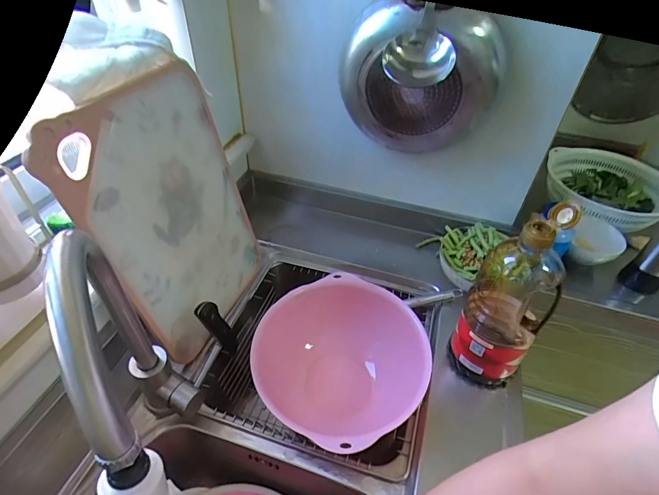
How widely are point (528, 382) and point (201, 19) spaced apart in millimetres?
1014

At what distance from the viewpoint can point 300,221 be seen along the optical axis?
849mm

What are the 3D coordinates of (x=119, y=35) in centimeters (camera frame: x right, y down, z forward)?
(-24.7, -24.9, 45.7)

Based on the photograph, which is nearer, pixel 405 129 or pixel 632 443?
pixel 632 443

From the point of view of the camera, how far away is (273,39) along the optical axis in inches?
29.80

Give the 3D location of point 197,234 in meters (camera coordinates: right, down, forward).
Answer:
(-0.192, -0.019, 0.567)

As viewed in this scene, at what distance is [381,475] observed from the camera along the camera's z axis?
19.46 inches

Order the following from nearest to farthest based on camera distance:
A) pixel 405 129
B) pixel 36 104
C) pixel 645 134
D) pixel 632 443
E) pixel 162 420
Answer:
pixel 632 443
pixel 36 104
pixel 162 420
pixel 405 129
pixel 645 134

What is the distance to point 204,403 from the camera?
1.814 feet

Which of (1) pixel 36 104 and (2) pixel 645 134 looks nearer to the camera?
(1) pixel 36 104

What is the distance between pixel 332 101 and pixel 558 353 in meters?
0.692

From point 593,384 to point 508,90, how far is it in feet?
2.290

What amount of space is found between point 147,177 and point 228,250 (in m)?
0.192

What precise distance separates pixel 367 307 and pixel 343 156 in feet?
1.030

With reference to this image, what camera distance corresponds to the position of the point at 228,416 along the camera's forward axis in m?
0.539

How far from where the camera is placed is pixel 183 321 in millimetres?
552

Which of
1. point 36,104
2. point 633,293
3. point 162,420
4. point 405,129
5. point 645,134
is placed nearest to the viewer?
point 36,104

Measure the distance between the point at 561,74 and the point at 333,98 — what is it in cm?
35.4

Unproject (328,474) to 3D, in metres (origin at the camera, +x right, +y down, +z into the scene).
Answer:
(-0.001, 0.290, 0.498)

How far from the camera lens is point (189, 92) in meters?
0.516

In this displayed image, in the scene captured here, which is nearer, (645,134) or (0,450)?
(0,450)

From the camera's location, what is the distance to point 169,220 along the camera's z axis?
1.702 ft

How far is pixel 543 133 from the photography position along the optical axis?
0.642 metres
